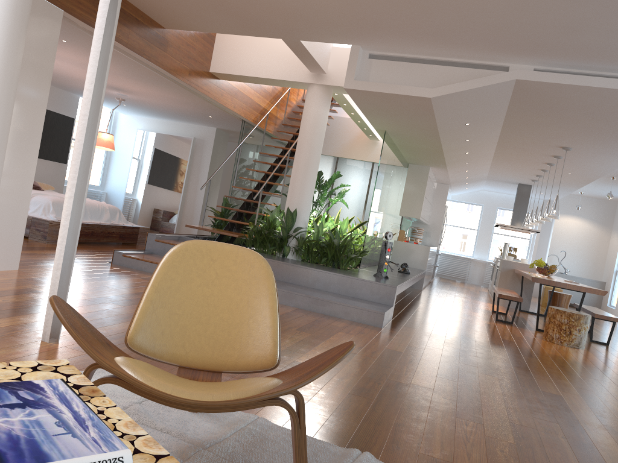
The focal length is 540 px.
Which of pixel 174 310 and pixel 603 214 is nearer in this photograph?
pixel 174 310

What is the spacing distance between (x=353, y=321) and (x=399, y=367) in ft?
4.93

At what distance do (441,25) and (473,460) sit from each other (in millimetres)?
3512

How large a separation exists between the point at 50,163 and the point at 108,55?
7.50 m

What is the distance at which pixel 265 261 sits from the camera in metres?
2.17

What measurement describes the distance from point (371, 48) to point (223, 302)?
13.3ft

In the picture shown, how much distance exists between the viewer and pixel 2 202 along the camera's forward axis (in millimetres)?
4365

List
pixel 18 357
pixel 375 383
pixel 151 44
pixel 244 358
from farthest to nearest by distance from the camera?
pixel 151 44 → pixel 375 383 → pixel 18 357 → pixel 244 358

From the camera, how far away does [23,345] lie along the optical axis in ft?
8.90

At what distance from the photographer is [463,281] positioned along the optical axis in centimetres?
1454

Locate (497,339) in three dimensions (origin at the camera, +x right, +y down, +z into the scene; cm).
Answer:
(203, 116, 575)

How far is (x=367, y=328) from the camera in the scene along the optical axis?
16.4 feet

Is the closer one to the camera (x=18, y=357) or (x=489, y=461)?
(x=489, y=461)

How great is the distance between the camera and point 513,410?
126 inches

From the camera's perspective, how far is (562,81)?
4.83 meters

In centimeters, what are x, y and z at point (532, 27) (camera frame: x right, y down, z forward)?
(176, -161, 421)

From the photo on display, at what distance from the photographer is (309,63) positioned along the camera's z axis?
20.7 ft

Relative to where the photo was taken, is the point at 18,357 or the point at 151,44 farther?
the point at 151,44

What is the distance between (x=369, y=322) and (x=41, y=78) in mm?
3629

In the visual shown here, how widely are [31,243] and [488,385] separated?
5.37 metres

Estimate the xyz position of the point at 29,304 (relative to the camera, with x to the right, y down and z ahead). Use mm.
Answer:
(-1859, 483, 3557)

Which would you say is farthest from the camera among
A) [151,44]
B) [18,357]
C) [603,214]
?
[603,214]

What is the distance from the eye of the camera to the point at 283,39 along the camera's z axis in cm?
562
